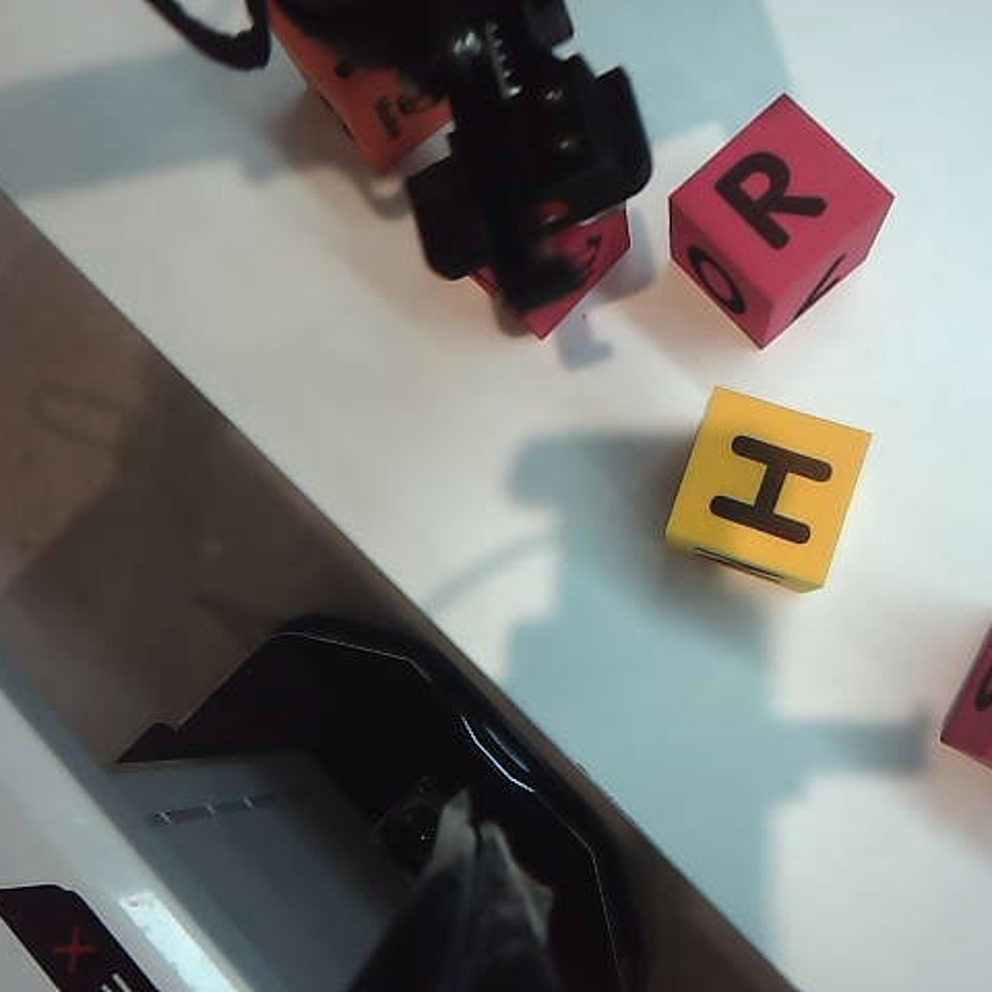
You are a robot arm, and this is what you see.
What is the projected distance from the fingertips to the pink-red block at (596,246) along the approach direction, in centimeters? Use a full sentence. Projected onto the approach axis, the distance from the fingertips to the pink-red block at (596,246) comes to 26.4 cm.
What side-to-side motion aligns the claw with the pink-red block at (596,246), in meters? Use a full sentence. The side-to-side move that centers the gripper on the pink-red block at (596,246) is 0.015 m right.
